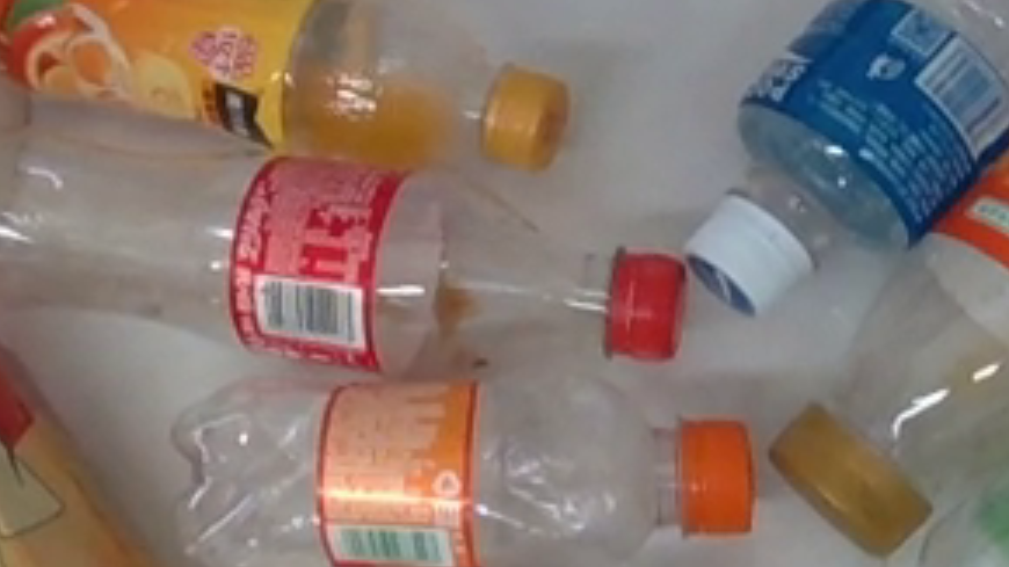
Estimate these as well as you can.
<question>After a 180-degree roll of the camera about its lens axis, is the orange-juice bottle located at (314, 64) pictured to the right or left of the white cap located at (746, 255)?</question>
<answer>right</answer>
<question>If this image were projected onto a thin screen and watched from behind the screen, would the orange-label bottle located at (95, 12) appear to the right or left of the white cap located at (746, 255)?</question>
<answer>right</answer>
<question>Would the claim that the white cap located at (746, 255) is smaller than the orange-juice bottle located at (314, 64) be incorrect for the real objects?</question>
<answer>no</answer>
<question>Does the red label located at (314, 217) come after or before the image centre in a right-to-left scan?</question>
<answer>after</answer>
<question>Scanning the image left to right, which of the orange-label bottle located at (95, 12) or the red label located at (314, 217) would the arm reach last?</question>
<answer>the red label</answer>
